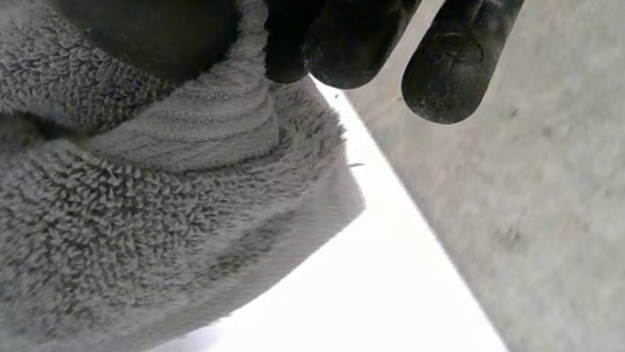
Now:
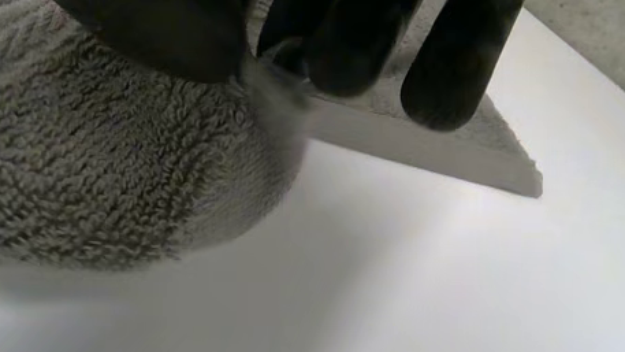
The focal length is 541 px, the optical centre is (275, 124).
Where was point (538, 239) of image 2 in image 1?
out of view
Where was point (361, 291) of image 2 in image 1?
out of view
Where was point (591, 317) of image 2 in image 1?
out of view
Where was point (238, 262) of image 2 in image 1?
out of view
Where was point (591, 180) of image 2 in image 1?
out of view
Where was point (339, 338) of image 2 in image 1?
out of view
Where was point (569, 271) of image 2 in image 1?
out of view
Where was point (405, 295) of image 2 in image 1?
out of view
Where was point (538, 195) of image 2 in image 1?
out of view
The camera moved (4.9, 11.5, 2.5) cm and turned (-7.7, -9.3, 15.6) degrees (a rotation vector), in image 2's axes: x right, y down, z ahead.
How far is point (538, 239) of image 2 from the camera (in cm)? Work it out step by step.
Same point in image 1: out of view, so can't triangulate
Depth by eye ≈ 24.2 cm
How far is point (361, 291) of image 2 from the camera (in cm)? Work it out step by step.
Same point in image 1: out of view, so can't triangulate
Depth by eye ≈ 17.4 cm
